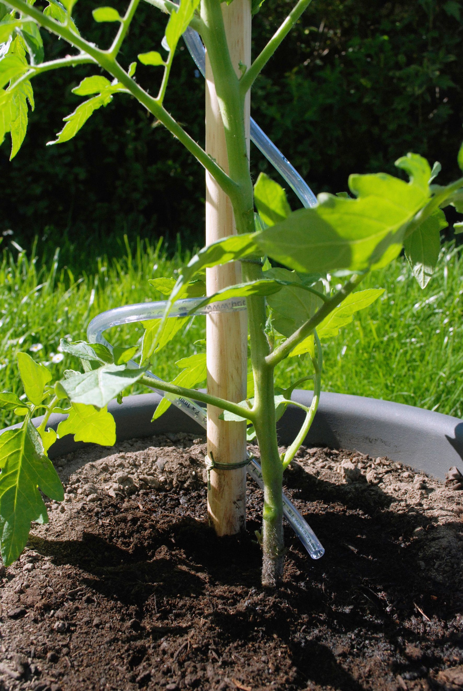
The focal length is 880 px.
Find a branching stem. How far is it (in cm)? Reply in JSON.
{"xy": [199, 396], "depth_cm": 51.3}
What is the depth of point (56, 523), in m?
0.627
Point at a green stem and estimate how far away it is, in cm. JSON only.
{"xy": [311, 409], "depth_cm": 55.5}
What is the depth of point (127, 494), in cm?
67.4
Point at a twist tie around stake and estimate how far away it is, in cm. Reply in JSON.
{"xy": [223, 466], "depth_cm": 61.5}
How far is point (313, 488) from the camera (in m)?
0.687
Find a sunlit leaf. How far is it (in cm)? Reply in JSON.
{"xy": [425, 247], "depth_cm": 51.5}
